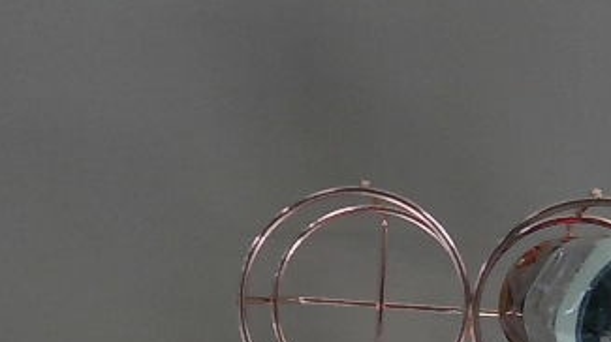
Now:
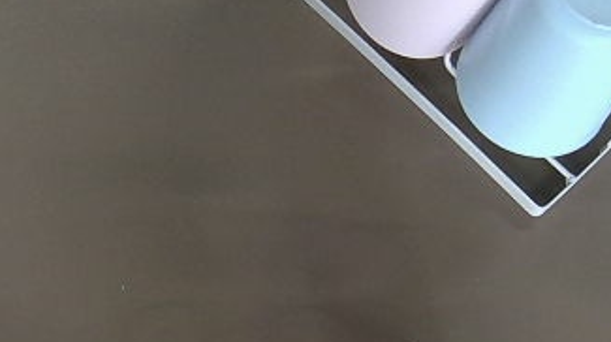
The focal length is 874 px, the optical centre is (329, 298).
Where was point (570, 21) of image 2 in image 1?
out of view
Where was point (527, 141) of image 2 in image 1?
out of view
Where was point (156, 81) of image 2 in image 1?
out of view
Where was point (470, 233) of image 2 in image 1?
out of view
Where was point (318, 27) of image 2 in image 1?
out of view
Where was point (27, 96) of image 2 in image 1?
out of view
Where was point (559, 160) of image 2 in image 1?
out of view
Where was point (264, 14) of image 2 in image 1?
out of view
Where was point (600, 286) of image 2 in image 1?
out of view
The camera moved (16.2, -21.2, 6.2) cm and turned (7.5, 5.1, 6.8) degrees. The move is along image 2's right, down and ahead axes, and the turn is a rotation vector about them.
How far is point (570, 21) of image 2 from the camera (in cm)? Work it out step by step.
Match in image 1: out of view, so can't triangulate
Estimated depth ≈ 34.1 cm
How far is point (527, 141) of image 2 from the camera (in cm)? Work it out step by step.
Match in image 1: out of view, so can't triangulate
Estimated depth ≈ 40.2 cm
